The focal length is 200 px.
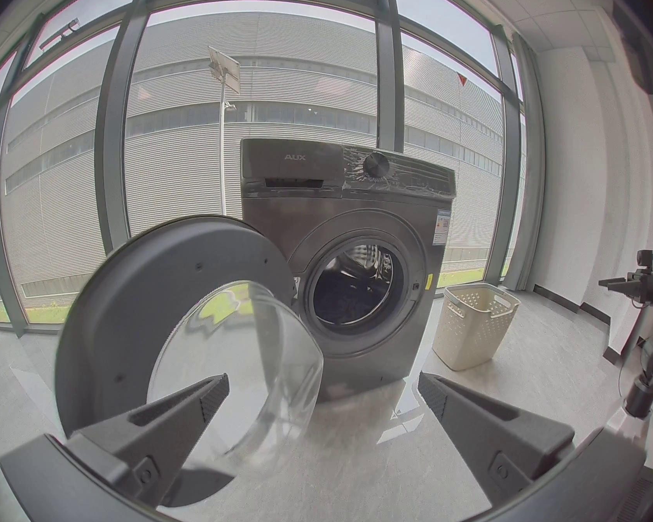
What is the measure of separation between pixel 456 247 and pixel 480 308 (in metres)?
0.71

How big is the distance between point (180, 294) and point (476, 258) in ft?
7.16

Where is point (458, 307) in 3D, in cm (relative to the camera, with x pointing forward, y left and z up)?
(76.9, -57.0, -19.0)

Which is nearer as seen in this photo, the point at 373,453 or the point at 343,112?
the point at 373,453

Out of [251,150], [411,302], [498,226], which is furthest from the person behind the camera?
[498,226]

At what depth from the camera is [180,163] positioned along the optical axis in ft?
2.68

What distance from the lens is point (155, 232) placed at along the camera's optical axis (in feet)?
0.49

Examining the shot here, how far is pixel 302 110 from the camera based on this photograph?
3.012 ft

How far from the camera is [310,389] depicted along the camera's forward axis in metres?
0.30

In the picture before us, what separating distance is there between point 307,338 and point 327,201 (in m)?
0.28

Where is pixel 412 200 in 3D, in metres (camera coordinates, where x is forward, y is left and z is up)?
(0.497, -0.224, 0.158)

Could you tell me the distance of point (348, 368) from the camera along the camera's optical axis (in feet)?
2.05

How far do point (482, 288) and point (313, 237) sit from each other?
104.1 centimetres

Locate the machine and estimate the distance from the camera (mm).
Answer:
(350, 211), 457 mm

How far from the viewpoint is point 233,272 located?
234mm

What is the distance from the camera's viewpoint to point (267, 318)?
0.27m

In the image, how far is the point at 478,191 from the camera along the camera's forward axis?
56.07 inches

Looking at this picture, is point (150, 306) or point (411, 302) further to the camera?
point (411, 302)

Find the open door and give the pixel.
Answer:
[178, 312]
